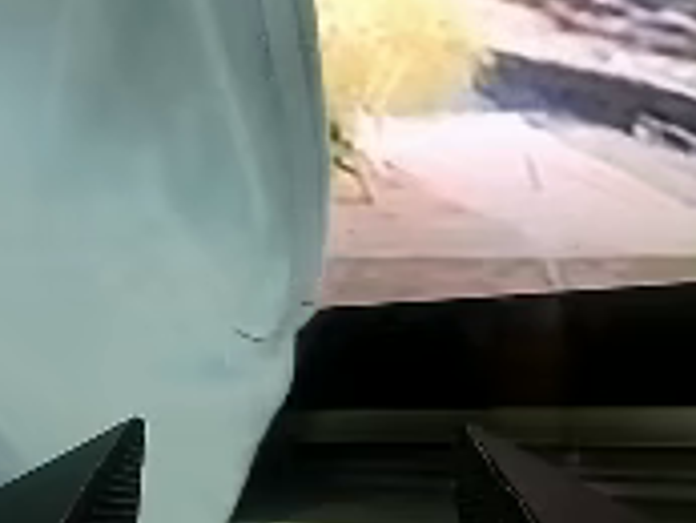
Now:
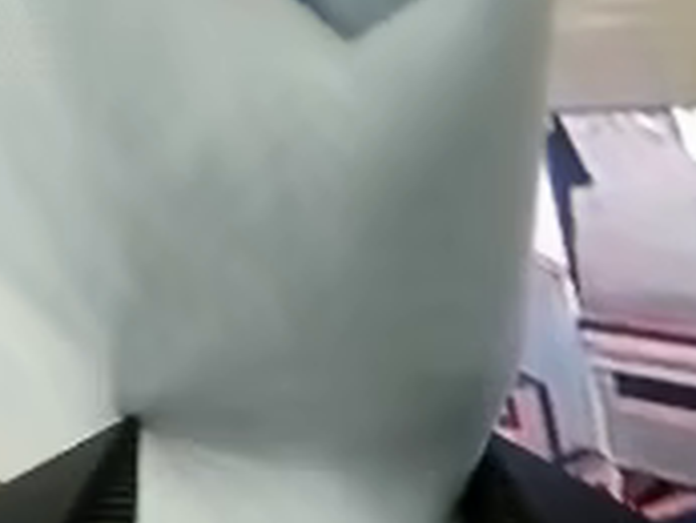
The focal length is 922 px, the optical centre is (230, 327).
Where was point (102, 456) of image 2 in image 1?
on the gripper
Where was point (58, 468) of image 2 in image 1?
on the gripper
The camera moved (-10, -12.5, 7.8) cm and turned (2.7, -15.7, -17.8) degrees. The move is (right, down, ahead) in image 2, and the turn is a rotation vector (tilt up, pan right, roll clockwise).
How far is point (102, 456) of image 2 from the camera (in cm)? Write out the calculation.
Same point in image 1: it moves with the camera, so can't triangulate
Depth by eye ≈ 15.4 cm
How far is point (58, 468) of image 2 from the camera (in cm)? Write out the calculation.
Same point in image 1: it moves with the camera, so can't triangulate
Depth by eye ≈ 15.0 cm
